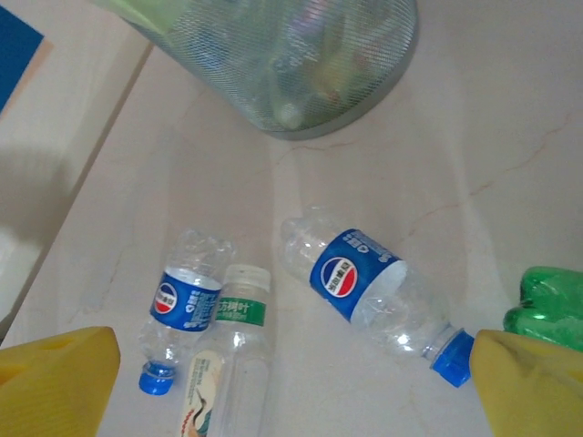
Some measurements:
1. If the green bottle at x=549, y=313 stays put, which way does the blue-capped Pepsi bottle at x=199, y=259 go to reach it, right or left?
right
2. From the camera's view, to reach the green bottle at x=549, y=313, which way must the blue cap at x=157, y=378 travel horizontally?
right
3. On the screen, to get to the blue cap at x=157, y=378, which vertical direction does the blue-capped Pepsi bottle at x=199, y=259 need to take?
down
4. Is the blue-capped Pepsi bottle at x=199, y=259 supposed to come closer to the camera or go farther from the camera to get to the green bottle at x=549, y=313?
closer
5. The blue cap at x=157, y=378 is where the green bottle at x=549, y=313 needs to go. Does it have to move closer to the camera or farther from the camera?
farther
